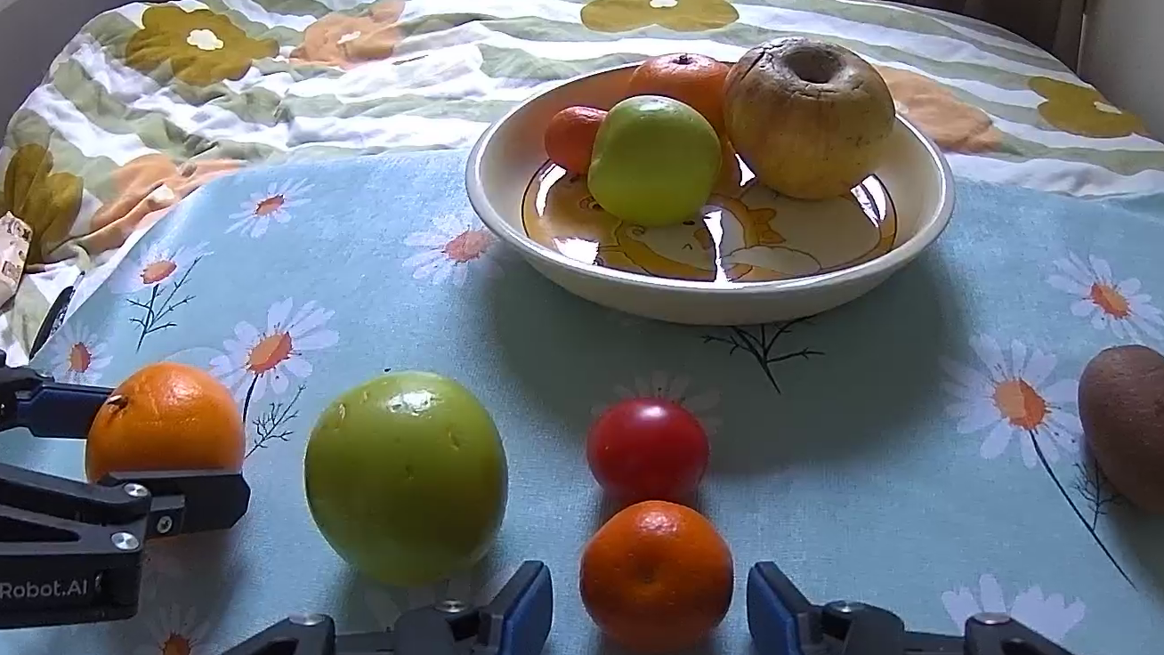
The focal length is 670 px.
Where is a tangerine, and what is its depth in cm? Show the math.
Pixel: (658, 572)
Endpoints: (603, 632), (711, 524)
Size in pixels = √((711 - 603)² + (632 - 524)²) = 153 px
Physical size ≈ 3.6 cm
Distance = focal length · physical size / size in pixels = 670 · 3.6 / 153 = 15.8 cm
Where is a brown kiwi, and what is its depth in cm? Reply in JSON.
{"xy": [1143, 416], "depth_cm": 16.2}
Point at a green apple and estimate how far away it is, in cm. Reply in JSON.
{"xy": [406, 464], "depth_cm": 14.8}
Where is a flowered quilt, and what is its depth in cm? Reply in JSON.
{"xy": [158, 99], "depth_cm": 79.6}
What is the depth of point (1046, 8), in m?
1.03
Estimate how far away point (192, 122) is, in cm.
80.6
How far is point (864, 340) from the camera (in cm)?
22.7
